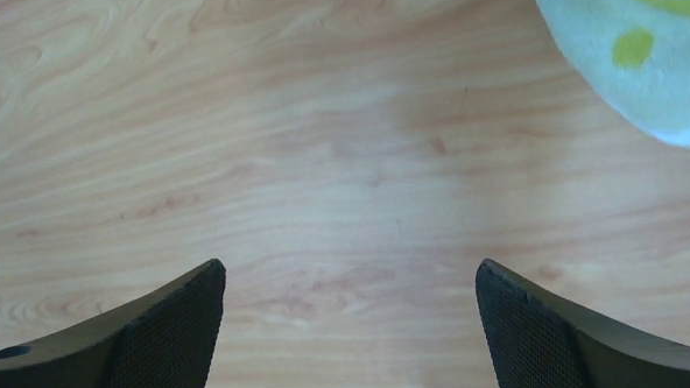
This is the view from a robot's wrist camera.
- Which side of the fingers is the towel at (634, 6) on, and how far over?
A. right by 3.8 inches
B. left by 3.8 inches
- A
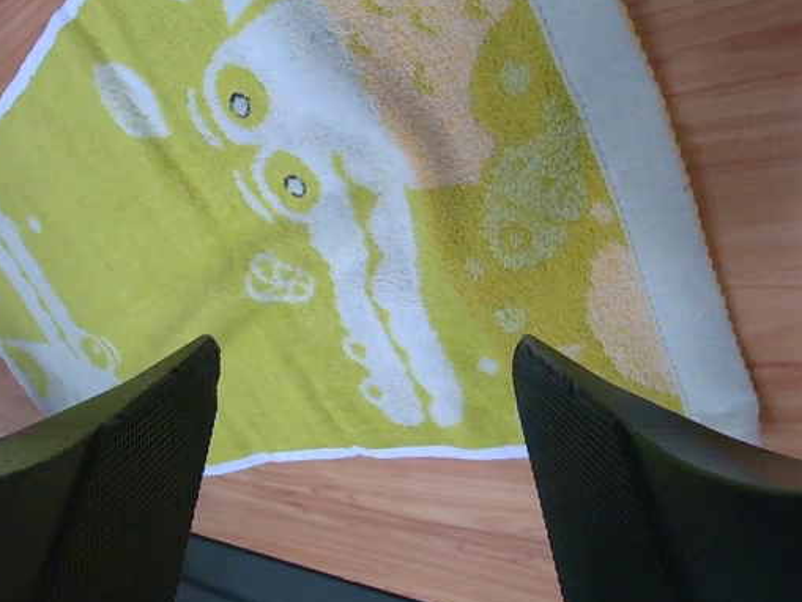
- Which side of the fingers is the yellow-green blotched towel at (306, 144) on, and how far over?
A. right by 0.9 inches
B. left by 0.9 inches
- B
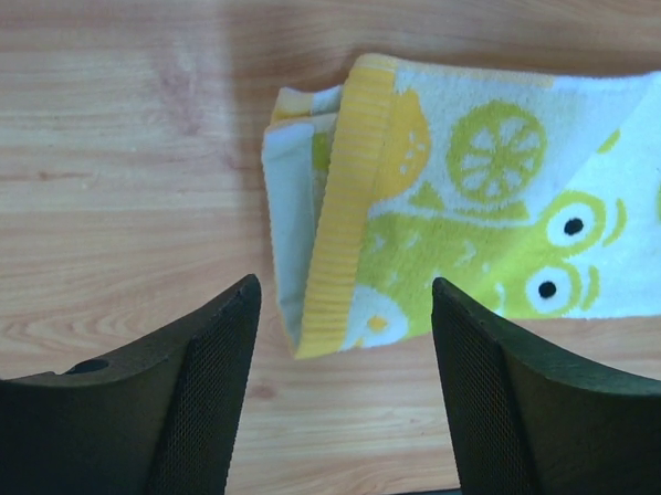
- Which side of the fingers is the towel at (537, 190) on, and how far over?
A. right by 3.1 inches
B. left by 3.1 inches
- A
